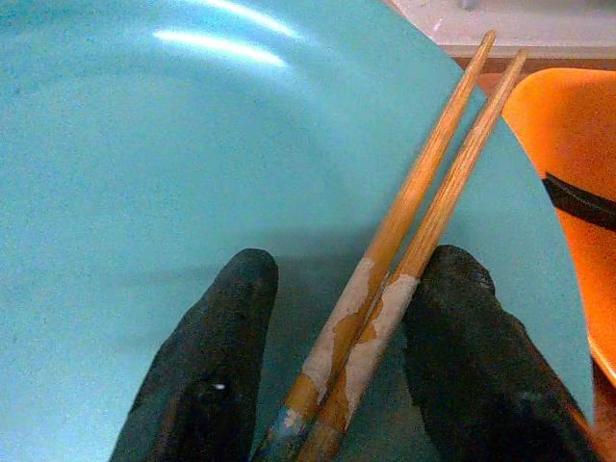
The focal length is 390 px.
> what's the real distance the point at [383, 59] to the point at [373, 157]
3.8 centimeters
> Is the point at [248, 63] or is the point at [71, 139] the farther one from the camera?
The point at [248, 63]
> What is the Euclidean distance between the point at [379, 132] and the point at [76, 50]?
10.2 centimeters
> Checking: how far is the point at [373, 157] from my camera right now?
12.4 centimeters
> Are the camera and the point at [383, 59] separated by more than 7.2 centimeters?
Yes
